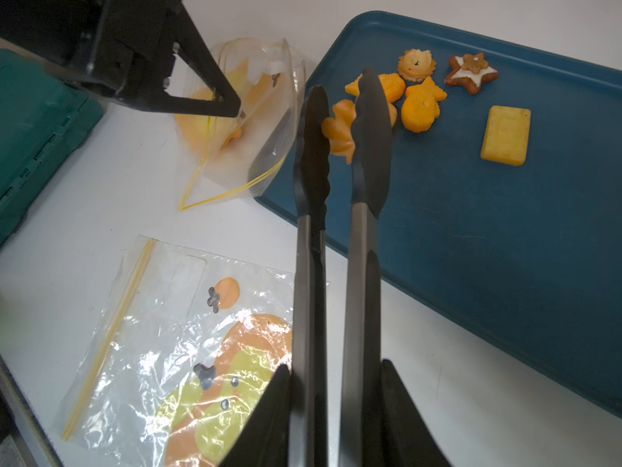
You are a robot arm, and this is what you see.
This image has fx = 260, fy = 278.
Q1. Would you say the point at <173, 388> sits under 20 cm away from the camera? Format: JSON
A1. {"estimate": false}

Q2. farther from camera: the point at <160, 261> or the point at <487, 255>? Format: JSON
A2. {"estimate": "point at <160, 261>"}

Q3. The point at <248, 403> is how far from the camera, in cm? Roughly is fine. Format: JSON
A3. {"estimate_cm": 23}

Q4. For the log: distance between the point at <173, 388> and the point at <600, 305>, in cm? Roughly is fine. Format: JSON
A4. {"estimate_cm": 36}

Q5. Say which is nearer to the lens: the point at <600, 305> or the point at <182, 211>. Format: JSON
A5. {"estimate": "point at <600, 305>"}

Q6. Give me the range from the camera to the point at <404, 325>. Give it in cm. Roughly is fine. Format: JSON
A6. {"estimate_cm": 22}

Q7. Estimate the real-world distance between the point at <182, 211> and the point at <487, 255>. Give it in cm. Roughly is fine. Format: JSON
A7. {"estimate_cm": 31}

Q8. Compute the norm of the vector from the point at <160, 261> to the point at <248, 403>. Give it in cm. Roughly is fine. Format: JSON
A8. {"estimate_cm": 17}

